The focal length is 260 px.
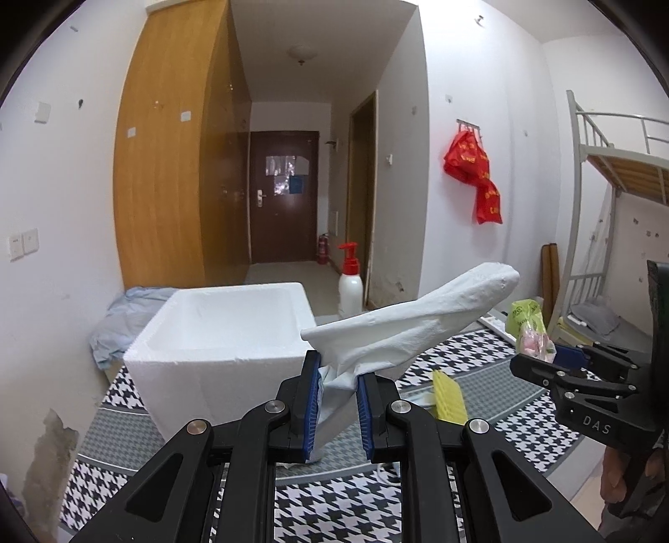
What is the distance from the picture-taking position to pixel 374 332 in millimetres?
105

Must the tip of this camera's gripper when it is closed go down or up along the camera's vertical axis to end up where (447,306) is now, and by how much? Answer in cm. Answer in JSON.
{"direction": "up", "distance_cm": 2.8}

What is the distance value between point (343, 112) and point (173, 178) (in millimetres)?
2523

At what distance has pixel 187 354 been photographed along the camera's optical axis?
0.580ft

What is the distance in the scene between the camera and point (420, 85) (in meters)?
1.172

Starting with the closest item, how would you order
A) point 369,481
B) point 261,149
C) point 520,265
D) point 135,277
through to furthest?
point 369,481 < point 135,277 < point 520,265 < point 261,149

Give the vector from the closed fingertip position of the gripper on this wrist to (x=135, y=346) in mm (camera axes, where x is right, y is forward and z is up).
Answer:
(-181, 46, -16)

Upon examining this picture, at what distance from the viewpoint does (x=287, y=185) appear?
11.683ft

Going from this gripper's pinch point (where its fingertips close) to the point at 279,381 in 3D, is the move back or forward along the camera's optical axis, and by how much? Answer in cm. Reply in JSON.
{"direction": "forward", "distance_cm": 6.4}

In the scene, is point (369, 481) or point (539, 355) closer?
point (539, 355)

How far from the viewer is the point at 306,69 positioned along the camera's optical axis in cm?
209.5

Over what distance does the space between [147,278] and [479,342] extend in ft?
5.370

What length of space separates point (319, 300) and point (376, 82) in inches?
87.17

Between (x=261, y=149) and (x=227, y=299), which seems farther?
(x=261, y=149)

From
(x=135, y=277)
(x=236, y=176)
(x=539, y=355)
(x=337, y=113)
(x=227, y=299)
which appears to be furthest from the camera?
(x=337, y=113)

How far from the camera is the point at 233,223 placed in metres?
2.354

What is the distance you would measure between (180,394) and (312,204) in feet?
12.612

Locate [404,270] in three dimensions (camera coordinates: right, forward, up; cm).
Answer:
(46.9, 172.0, 13.8)

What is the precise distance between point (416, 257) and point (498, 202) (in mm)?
691

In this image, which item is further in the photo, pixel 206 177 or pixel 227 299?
pixel 206 177

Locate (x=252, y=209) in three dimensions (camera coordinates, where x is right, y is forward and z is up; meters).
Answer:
(-1.254, 3.559, 1.215)

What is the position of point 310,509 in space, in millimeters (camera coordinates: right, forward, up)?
(-27, 191, -224)

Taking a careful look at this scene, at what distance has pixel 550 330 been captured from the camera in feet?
3.855

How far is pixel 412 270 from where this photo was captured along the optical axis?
5.294 ft

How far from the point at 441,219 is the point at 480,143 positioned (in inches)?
24.90

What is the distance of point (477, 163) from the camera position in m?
1.203

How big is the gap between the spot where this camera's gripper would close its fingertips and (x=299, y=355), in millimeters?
69
